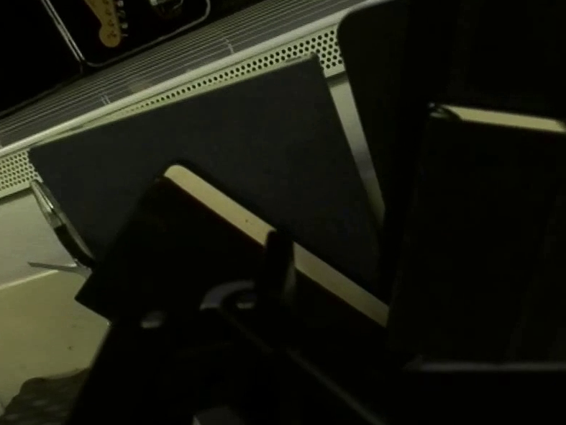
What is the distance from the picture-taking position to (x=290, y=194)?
0.774 feet

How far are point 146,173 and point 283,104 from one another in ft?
0.24

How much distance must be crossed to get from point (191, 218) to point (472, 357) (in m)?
0.13

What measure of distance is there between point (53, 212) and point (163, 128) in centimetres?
8.0

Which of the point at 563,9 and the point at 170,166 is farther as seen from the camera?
the point at 170,166

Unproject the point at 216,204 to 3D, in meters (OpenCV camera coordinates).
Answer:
(-0.028, -0.003, 0.231)

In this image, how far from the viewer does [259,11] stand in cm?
112.1

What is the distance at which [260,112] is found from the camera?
0.22 meters

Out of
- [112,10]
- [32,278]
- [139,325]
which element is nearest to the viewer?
[139,325]

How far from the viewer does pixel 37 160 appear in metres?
0.25

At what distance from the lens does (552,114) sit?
17.5cm

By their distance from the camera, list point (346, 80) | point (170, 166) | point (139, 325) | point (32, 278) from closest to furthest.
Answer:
point (139, 325) < point (346, 80) < point (170, 166) < point (32, 278)

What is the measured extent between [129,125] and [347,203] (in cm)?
10.1

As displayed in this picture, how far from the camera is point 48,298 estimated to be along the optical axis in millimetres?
313

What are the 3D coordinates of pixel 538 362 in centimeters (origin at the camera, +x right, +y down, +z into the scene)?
(10.6, 6.3, 21.1)

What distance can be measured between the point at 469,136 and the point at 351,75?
0.06 meters

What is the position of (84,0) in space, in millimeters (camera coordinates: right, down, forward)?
(-443, -479, 1232)

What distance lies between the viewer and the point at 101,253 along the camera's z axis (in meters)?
0.27

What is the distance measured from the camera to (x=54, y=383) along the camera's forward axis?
1.111ft

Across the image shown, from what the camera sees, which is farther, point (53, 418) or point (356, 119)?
point (53, 418)

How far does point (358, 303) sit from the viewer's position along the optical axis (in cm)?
24.2

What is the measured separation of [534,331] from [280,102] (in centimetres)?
13.8

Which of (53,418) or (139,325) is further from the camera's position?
(53,418)
